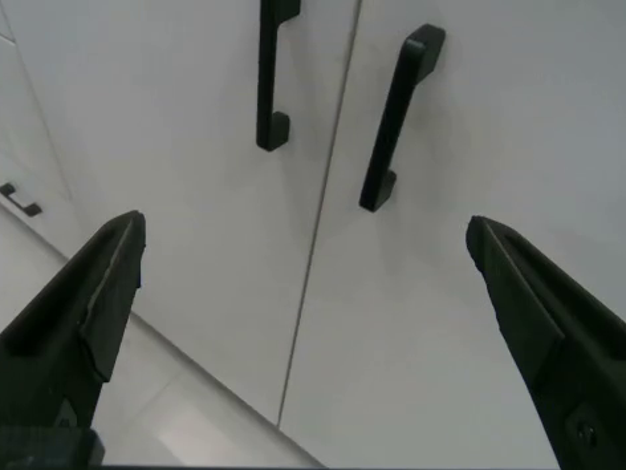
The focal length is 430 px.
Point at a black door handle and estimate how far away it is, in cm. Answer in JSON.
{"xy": [425, 41], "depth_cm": 18.0}
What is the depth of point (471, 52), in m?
0.179
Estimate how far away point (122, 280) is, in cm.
10.5
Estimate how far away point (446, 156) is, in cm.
21.0
